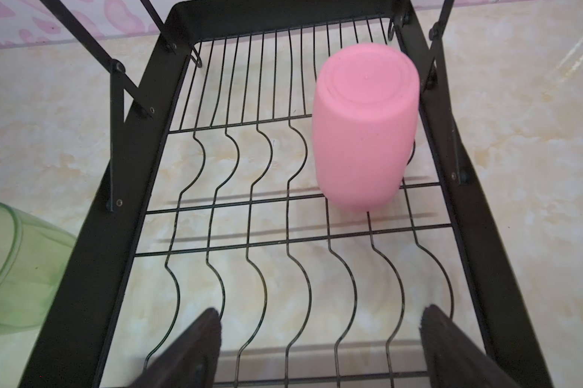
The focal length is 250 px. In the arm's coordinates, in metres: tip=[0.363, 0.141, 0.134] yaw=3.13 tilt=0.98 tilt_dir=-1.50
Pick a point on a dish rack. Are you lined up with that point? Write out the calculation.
Dish rack: pixel (309, 299)
Going straight down, the gripper lands at: (333, 325)
Gap right in the picture ≈ -0.018 m
Gap up in the picture ≈ 0.017 m
Picture right, in the arm's axes = (cos(yaw), sin(yaw)) = (cos(3.13), sin(3.13)) = (-1.000, 0.012)
Picture up, in the arm's axes = (-sin(yaw), cos(yaw)) = (-0.012, -1.000)
Move = gap right * picture right + gap up * picture up = -0.018 * (-1.000, 0.012) + 0.017 * (-0.012, -1.000) = (0.018, -0.017) m
Target = tip + move = (0.363, 0.141) + (0.018, -0.017) = (0.381, 0.124) m
Length of the move = sqrt(0.018^2 + (-0.017)^2) = 0.025 m
Lined up (within 0.02 m)? 0.025 >= 0.02, so no
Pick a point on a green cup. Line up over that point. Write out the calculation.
Green cup: pixel (22, 246)
Going straight down, the gripper lands at: (333, 325)
Gap right in the picture ≈ -0.201 m
Gap up in the picture ≈ 0.045 m
Picture right, in the arm's axes = (cos(yaw), sin(yaw)) = (cos(3.13), sin(3.13)) = (-1.000, 0.012)
Picture up, in the arm's axes = (-sin(yaw), cos(yaw)) = (-0.012, -1.000)
Move = gap right * picture right + gap up * picture up = -0.201 * (-1.000, 0.012) + 0.045 * (-0.012, -1.000) = (0.200, -0.047) m
Target = tip + move = (0.363, 0.141) + (0.200, -0.047) = (0.563, 0.094) m
Length of the move = sqrt(0.200^2 + (-0.047)^2) = 0.205 m
Lined up to begin with (within 0.02 m)? 0.205 >= 0.02, so no
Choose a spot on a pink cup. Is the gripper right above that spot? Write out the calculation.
Pink cup: pixel (366, 104)
Going straight down, the gripper lands at: (333, 325)
Gap right in the picture ≈ 0.029 m
Gap up in the picture ≈ 0.097 m
Picture right, in the arm's axes = (cos(yaw), sin(yaw)) = (cos(3.13), sin(3.13)) = (-1.000, 0.012)
Picture up, in the arm's axes = (-sin(yaw), cos(yaw)) = (-0.012, -1.000)
Move = gap right * picture right + gap up * picture up = 0.029 * (-1.000, 0.012) + 0.097 * (-0.012, -1.000) = (-0.030, -0.097) m
Target = tip + move = (0.363, 0.141) + (-0.030, -0.097) = (0.333, 0.044) m
Length of the move = sqrt((-0.030)^2 + (-0.097)^2) = 0.102 m
Lined up (within 0.02 m)? 0.102 >= 0.02, so no
